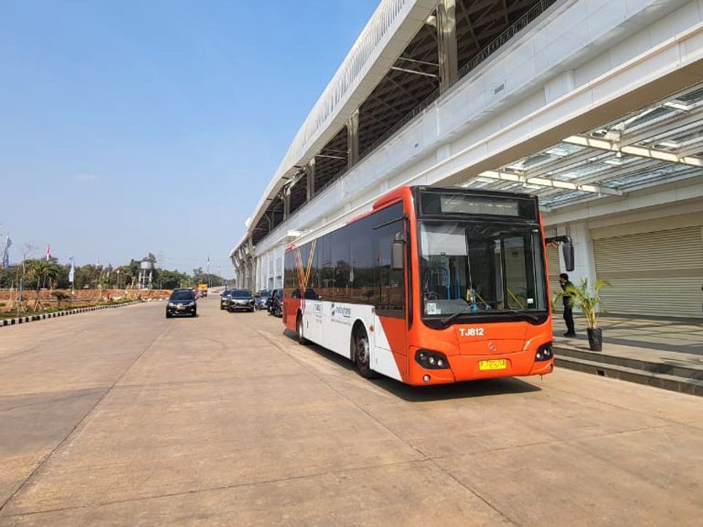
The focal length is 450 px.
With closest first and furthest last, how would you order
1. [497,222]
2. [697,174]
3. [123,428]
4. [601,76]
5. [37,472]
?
[37,472]
[123,428]
[497,222]
[601,76]
[697,174]

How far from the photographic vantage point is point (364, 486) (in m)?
3.65

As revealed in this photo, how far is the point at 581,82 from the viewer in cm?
923

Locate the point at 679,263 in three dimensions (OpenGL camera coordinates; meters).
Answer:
(11.21, 0.00, -14.60)

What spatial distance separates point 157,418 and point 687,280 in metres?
16.3

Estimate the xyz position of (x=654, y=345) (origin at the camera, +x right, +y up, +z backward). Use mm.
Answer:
(6697, -1811, -9510)

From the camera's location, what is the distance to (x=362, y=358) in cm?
845

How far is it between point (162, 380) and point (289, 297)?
7032 mm

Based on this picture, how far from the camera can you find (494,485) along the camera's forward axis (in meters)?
3.58

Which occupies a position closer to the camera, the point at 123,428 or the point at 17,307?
the point at 123,428

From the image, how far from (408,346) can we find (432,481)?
2.72m

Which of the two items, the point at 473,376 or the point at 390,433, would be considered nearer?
the point at 390,433

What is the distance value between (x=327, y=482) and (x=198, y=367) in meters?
6.79

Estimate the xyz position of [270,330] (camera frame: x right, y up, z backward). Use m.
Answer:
(-3.18, -2.69, -18.59)

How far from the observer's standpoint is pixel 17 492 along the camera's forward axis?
3.89 m

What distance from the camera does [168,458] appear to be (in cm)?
451

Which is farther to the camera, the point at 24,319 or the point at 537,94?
the point at 24,319

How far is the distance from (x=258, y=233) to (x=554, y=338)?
69.3 metres

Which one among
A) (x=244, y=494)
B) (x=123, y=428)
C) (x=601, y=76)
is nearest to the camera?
(x=244, y=494)

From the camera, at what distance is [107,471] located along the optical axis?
4.24 meters

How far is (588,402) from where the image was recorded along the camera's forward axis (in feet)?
20.3

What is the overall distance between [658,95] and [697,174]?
750cm

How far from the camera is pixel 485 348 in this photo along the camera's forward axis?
20.4 feet
